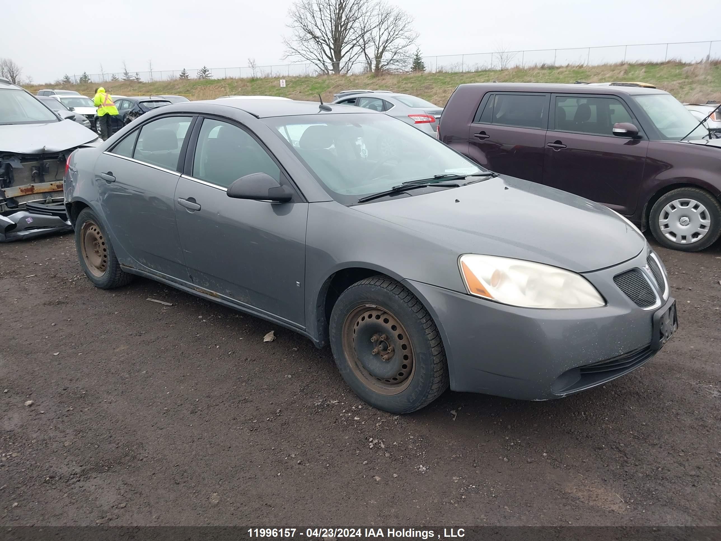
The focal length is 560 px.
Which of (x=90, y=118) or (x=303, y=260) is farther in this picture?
(x=90, y=118)

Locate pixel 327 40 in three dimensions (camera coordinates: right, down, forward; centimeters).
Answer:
(-310, -2145, 5250)

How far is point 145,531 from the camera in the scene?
232 centimetres

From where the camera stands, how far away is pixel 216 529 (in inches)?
91.6

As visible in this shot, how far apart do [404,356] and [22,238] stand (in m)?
5.83

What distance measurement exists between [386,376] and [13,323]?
3235mm

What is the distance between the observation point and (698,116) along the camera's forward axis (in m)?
12.4

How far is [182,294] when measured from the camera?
16.4ft

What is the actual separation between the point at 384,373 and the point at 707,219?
15.5 feet

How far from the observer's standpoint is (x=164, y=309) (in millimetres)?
4668

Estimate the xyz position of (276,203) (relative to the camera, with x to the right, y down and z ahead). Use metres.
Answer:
(-0.51, -0.40, 3.38)

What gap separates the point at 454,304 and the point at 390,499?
921 mm

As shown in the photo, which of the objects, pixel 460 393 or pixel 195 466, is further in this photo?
pixel 460 393

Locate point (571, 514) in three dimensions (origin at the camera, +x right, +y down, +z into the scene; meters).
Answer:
(0.89, 1.03, 2.37)

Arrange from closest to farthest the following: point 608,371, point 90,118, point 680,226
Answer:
point 608,371 → point 680,226 → point 90,118

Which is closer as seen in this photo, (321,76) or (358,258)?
(358,258)

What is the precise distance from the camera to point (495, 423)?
9.96 feet

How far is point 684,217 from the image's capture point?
6121 mm

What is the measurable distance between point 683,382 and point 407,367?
1755mm

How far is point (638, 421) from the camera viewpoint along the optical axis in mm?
3010

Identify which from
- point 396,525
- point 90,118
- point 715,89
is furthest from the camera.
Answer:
point 715,89

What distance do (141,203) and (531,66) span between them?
38386mm

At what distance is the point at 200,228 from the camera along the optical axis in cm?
377
